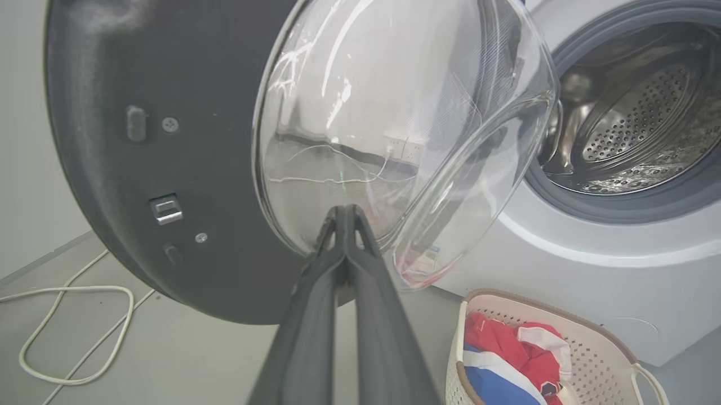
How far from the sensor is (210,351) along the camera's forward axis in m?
0.558

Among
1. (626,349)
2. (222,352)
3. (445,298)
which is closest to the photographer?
(626,349)

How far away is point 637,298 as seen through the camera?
498 millimetres

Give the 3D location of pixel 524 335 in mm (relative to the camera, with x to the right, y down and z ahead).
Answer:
(322, 272, 522)

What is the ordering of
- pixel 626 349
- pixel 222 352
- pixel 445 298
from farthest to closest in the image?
pixel 445 298 > pixel 222 352 > pixel 626 349

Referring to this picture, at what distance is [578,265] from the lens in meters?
0.511

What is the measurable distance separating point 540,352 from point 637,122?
0.573 metres

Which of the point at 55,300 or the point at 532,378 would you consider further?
the point at 55,300

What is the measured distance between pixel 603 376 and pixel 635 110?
0.580m

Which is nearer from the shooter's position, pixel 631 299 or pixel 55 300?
pixel 631 299

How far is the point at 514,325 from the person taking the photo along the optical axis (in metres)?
0.547

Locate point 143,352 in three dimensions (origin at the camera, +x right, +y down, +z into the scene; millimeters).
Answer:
(-432, 321, 542)

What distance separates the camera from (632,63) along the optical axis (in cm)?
58.4

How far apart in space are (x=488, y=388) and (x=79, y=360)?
29.95 inches

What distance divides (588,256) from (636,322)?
0.188 meters

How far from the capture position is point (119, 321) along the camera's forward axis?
1.947 feet

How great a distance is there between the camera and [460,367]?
41.0 centimetres

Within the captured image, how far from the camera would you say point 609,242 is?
48.5cm

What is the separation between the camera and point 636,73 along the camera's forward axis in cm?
58.9

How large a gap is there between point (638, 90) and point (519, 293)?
538mm

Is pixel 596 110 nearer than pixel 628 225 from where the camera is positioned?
No

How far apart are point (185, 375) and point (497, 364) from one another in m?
0.565

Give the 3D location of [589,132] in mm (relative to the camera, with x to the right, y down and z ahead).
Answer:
(586, -157, 681)
